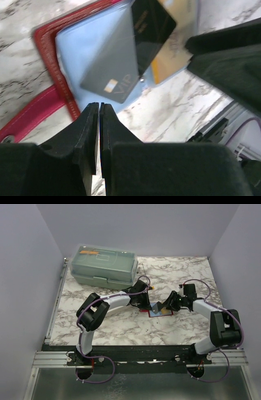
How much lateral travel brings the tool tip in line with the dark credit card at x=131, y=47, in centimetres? 2.4 to the right
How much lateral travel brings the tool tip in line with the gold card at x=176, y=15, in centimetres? 6.3 to the right
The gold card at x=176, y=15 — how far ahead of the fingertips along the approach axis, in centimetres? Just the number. 7.2
